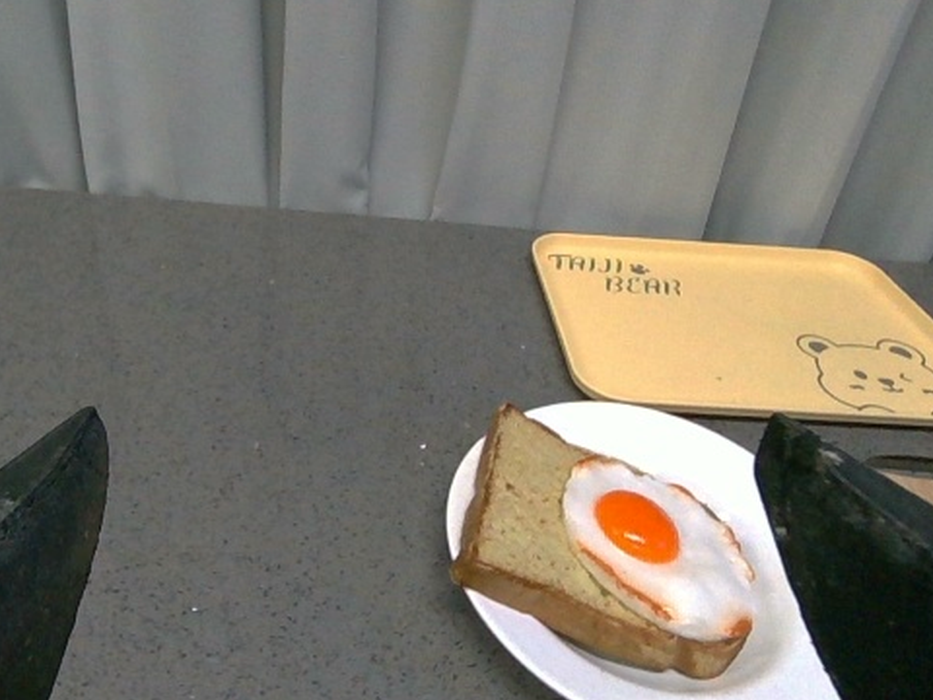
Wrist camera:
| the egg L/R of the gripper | right |
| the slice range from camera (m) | 0.358 |
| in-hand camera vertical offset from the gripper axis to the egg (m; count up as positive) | -0.225 |
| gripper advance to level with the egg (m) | 0.183 |
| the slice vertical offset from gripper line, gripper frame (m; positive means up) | -0.219 |
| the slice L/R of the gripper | right |
